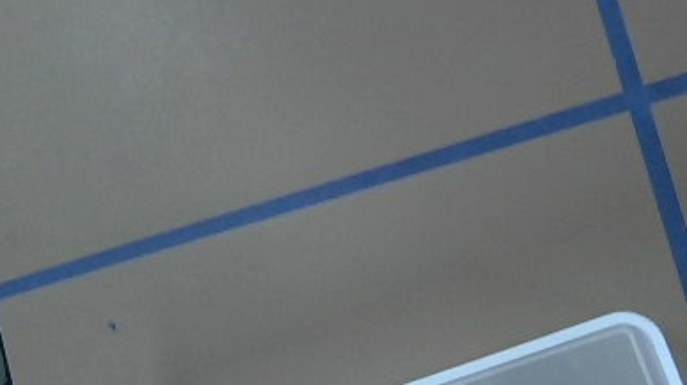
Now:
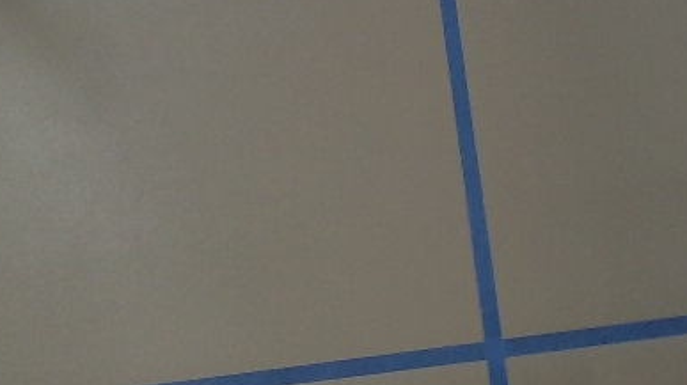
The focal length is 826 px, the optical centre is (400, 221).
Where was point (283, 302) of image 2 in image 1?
[397, 89]
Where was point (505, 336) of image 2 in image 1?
[646, 82]
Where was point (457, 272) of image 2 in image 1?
[581, 19]
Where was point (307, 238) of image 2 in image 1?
[410, 15]
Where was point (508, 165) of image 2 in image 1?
out of view
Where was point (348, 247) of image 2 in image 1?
[456, 16]
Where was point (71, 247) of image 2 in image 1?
[168, 74]
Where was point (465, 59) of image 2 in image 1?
out of view
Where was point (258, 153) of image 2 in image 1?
out of view
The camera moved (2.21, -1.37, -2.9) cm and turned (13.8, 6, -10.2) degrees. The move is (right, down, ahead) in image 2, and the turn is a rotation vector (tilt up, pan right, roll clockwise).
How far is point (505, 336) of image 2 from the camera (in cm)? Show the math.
In image 1: (646, 82)
Lens distortion: small
Corrected for the turn = (646, 82) rotated by (-13.8, -6, 10.2) degrees = (556, 319)
Shift in x = 556 − 505 = 51 px
Pixels from centre = 556 − 400 = 156 px
Depth = (focal length × move right − pixels from centre × move ahead) / shift = (826 × 2.21 − 156 × (-2.9)) / 51 = (1825.46 − (-452.4)) / 51 = 2277.86 / 51 = 44.7 cm
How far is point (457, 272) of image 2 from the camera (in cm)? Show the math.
In image 1: (581, 19)
Lens distortion: small
Corrected for the turn = (581, 19) rotated by (-13.8, -6, 10.2) degrees = (503, 249)
Shift in x = 503 − 457 = 46 px
Pixels from centre = 503 − 400 = 103 px
Depth = (focal length × move right − pixels from centre × move ahead) / shift = (826 × 2.21 − 103 × (-2.9)) / 46 = (1825.46 − (-298.7)) / 46 = 2124.16 / 46 = 46.2 cm
